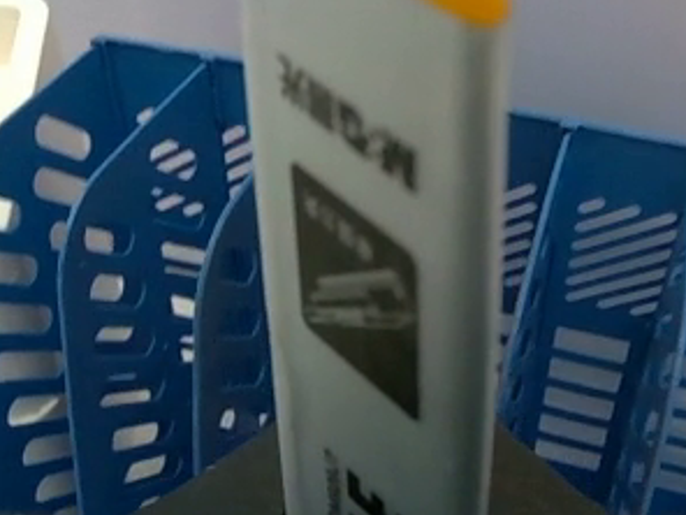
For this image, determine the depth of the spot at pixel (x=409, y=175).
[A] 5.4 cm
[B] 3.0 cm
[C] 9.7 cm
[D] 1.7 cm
[A] 5.4 cm
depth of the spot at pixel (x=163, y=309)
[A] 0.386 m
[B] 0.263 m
[A] 0.386 m
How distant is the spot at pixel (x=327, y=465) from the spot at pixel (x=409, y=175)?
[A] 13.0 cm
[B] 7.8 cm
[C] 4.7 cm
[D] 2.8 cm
[D] 2.8 cm
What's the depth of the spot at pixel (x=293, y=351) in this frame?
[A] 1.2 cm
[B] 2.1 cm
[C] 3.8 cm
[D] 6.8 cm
[D] 6.8 cm
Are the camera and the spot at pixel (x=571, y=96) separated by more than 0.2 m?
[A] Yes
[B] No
[A] Yes
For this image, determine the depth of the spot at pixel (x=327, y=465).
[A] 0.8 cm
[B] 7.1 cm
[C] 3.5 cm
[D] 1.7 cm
[B] 7.1 cm
